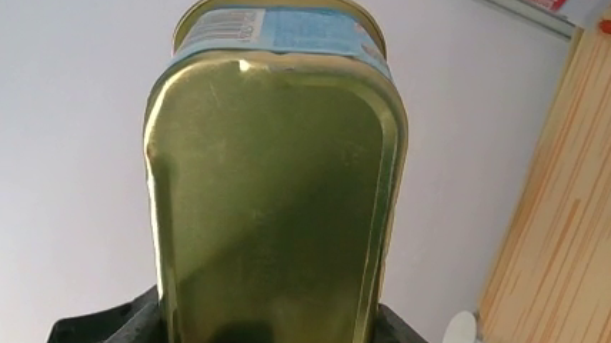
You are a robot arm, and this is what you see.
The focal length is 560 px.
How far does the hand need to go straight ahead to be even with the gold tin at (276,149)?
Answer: 6 mm
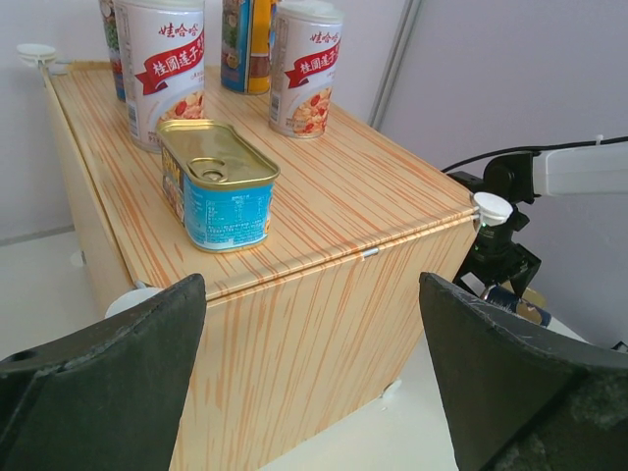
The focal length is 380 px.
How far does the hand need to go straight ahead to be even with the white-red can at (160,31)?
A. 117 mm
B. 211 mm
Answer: B
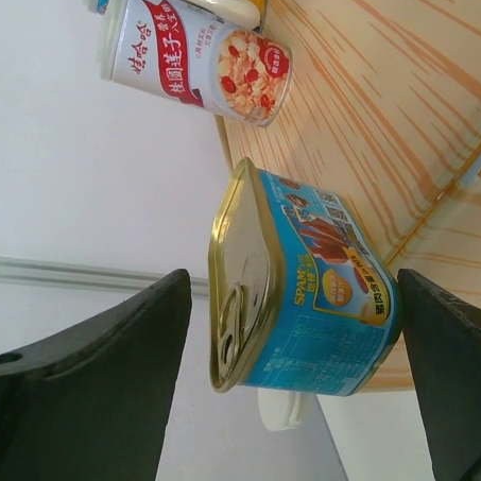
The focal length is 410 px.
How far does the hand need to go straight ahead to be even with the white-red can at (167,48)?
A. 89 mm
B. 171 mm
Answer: B
